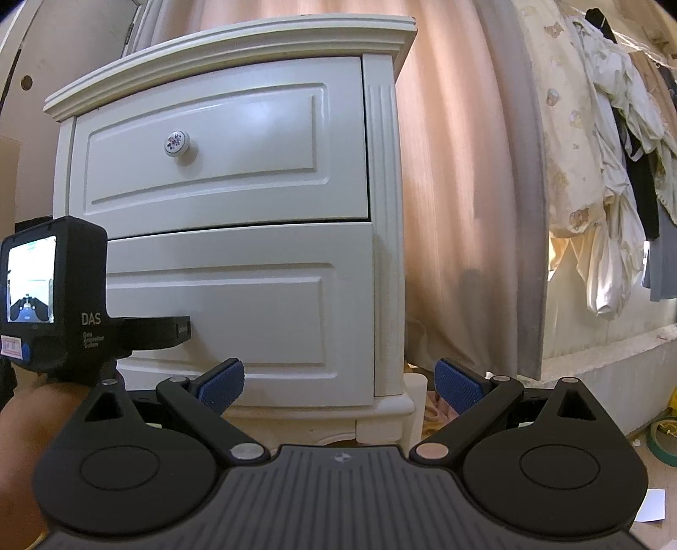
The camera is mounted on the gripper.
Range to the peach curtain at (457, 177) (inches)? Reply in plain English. The peach curtain at (457, 177) sits 30.9 in from the camera.
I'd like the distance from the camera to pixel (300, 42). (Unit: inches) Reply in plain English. The camera sees pixel (300, 42) at a depth of 10.1 in.
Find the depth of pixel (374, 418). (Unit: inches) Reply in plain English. Looking through the camera, pixel (374, 418) is about 13.2 in away.
